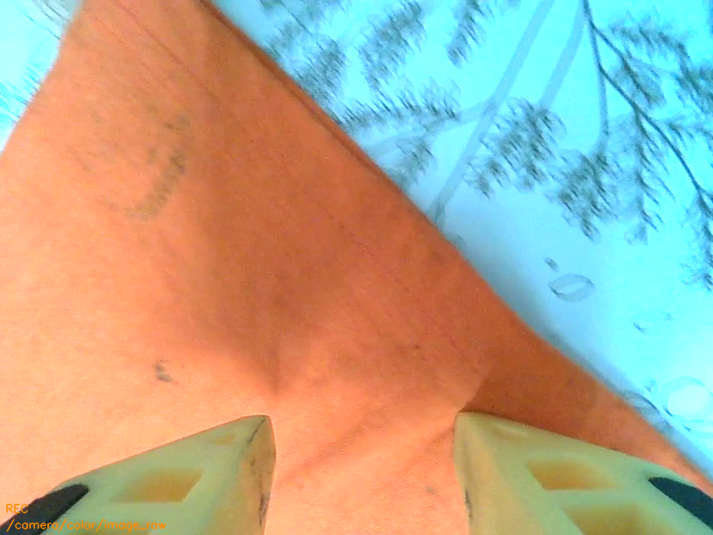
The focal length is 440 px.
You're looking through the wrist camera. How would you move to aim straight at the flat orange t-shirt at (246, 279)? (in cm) left by 2.7 centimeters / up by 2.6 centimeters
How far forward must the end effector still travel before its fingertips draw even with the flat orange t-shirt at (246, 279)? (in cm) 2.2 centimeters
